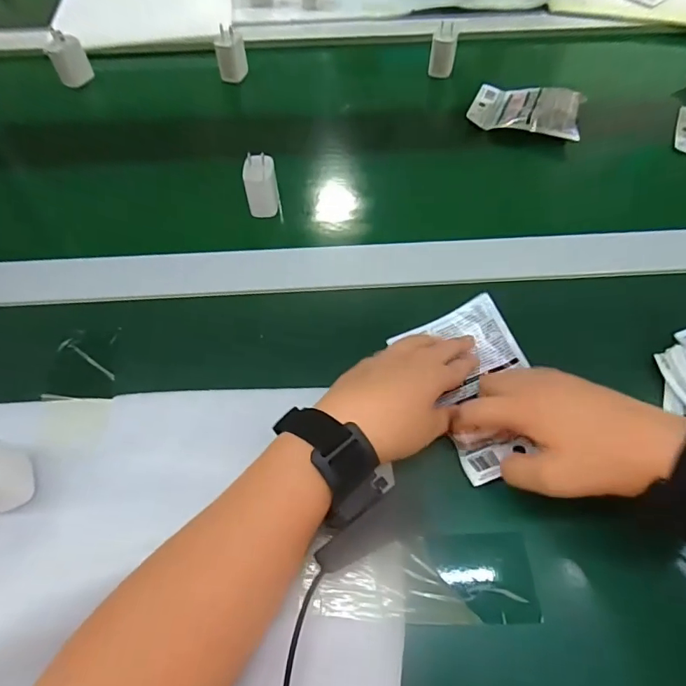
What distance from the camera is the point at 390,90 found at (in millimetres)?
730

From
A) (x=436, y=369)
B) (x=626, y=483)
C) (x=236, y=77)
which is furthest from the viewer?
(x=236, y=77)

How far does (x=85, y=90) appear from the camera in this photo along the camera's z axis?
0.65m

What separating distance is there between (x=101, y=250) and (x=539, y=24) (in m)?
0.75

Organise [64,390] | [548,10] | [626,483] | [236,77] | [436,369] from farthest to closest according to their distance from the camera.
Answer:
[548,10] → [236,77] → [64,390] → [436,369] → [626,483]

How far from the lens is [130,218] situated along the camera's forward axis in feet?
2.47

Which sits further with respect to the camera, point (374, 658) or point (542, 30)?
point (542, 30)

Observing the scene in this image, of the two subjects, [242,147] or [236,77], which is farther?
[242,147]

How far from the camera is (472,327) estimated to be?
0.41 m

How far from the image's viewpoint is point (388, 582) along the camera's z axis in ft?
0.98

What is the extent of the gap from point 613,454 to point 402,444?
0.12m

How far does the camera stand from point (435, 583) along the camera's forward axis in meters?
0.31

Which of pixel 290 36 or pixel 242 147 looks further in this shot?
pixel 242 147

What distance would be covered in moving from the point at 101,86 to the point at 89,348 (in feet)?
1.51

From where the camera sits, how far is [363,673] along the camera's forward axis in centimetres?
27.0

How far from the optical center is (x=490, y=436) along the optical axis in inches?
13.84

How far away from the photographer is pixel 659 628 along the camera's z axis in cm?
31.9

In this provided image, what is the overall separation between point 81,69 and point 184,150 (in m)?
0.17

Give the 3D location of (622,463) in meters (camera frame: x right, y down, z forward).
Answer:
(0.157, 0.068, 0.266)

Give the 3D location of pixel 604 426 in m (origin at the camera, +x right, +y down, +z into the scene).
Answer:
(0.153, 0.049, 0.276)

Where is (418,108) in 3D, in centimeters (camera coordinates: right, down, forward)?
(11.8, -36.5, 73.6)

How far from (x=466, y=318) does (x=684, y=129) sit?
41.9 cm

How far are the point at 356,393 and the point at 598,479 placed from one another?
0.492 ft
